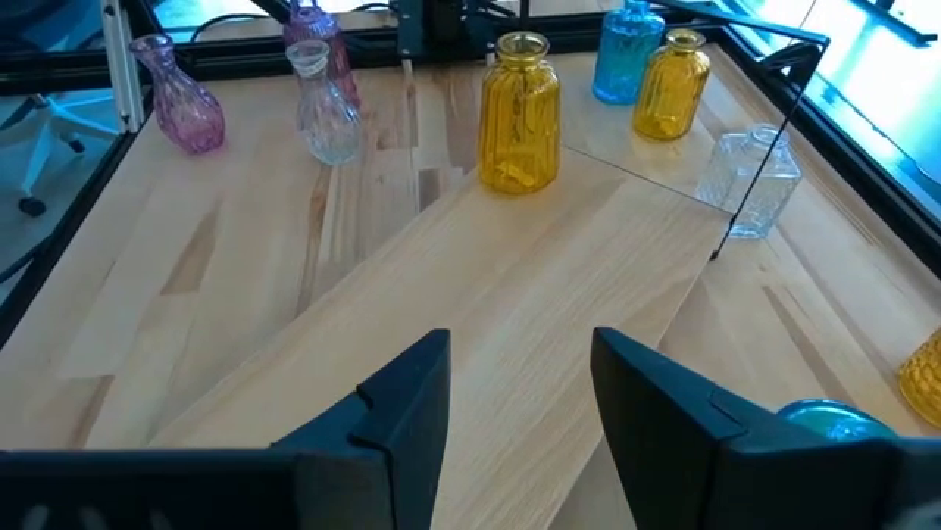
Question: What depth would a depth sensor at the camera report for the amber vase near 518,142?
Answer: 13.9 in

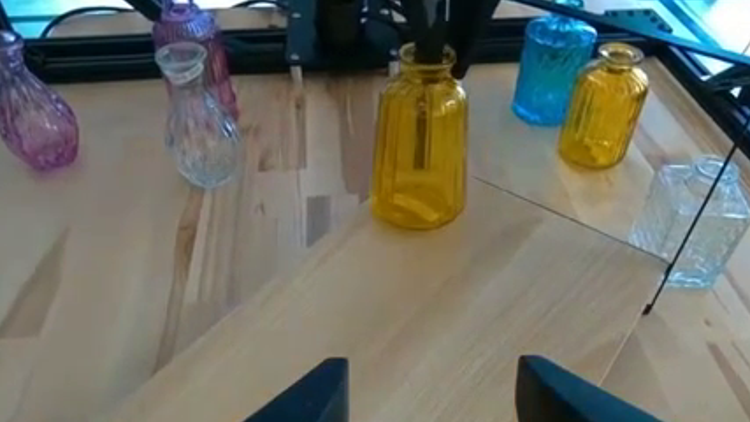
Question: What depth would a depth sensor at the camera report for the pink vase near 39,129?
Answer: 19.1 in

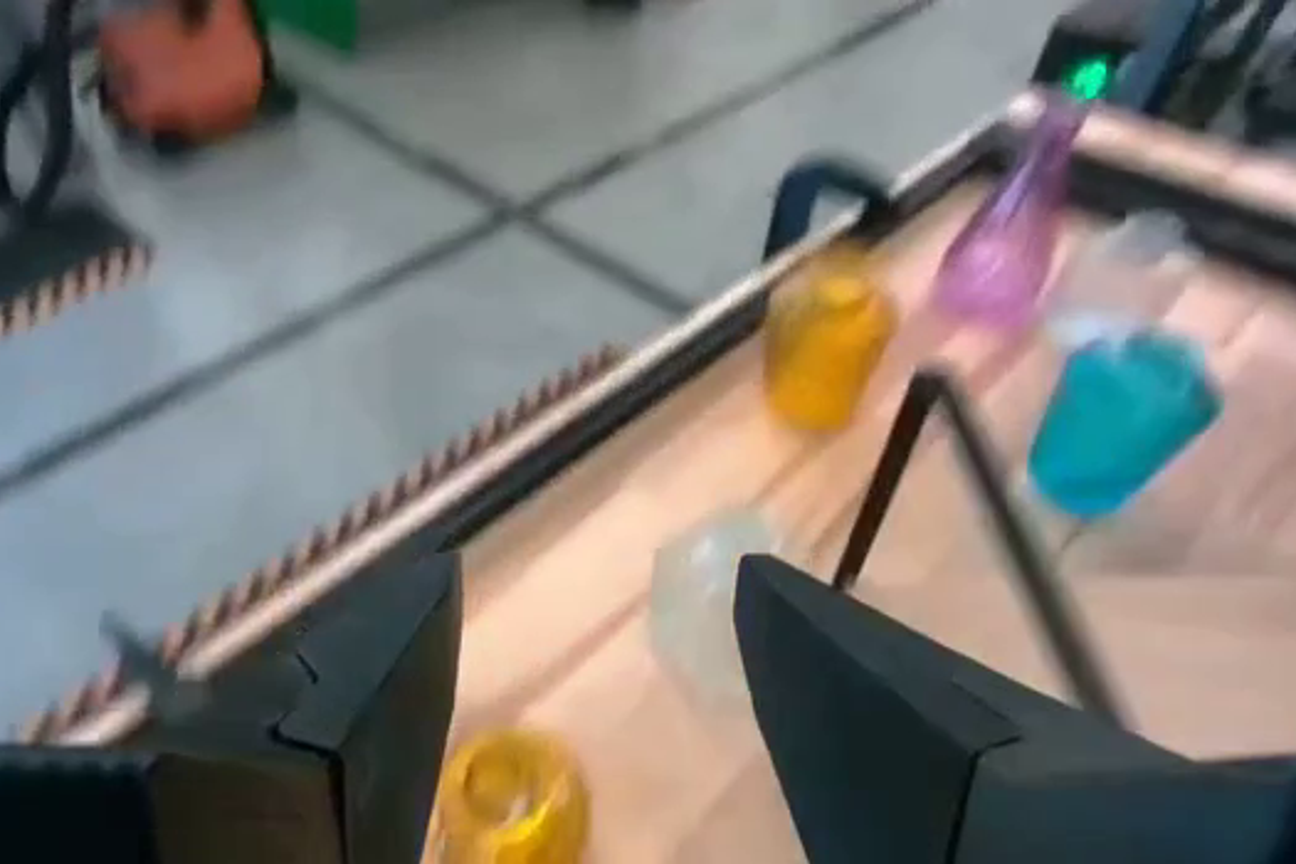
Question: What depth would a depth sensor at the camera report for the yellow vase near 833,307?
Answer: 17.6 in

